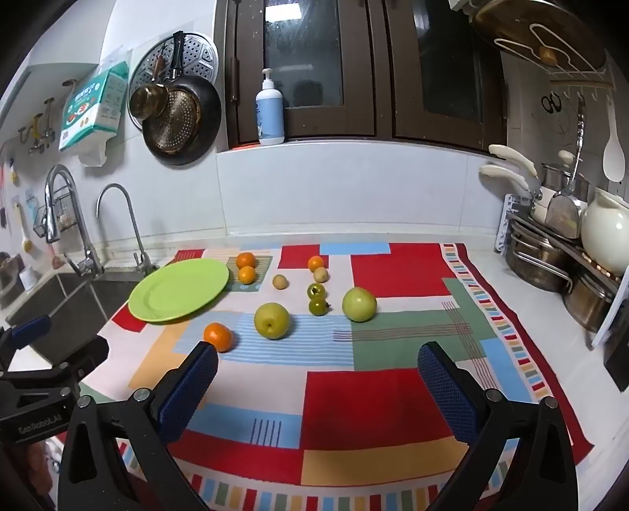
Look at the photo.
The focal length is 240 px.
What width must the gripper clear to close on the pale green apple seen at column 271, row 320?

about 0.049 meters

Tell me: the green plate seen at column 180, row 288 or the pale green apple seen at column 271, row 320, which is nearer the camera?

the pale green apple

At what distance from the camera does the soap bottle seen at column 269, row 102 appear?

about 0.423 meters

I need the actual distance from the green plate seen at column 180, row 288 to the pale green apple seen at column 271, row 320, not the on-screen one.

about 0.254 meters

